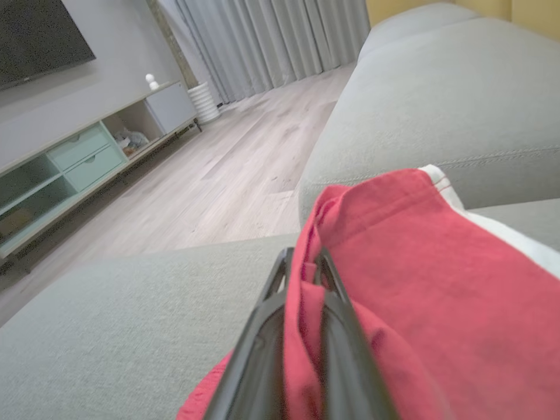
- At what distance from the camera does pixel (27, 119) appear?
(A) 1.01m
(B) 2.00m
- B
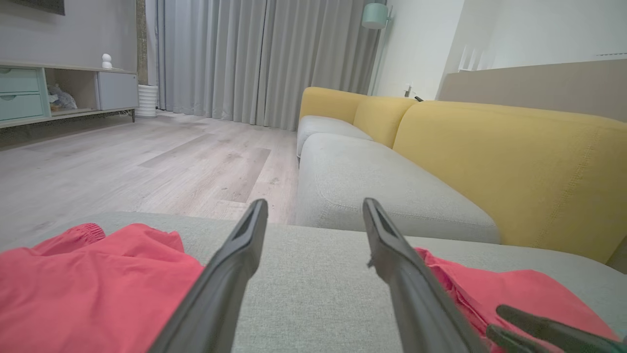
- At what distance from the camera does the yellow backrest at (490, 157) appear?
(A) 0.81m
(B) 1.73m
(C) 0.38m
- A
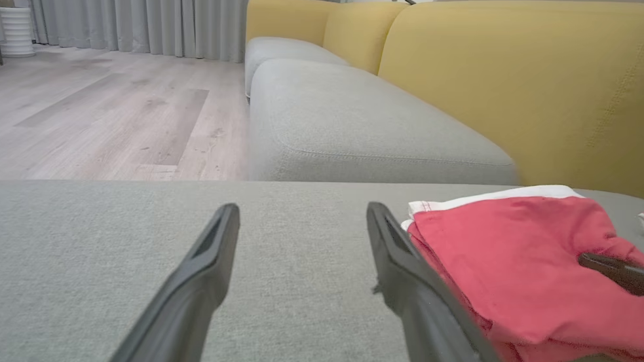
- At what distance from the camera does the garment at (523, 258) appear?
(A) 0.23m
(B) 0.38m
- A
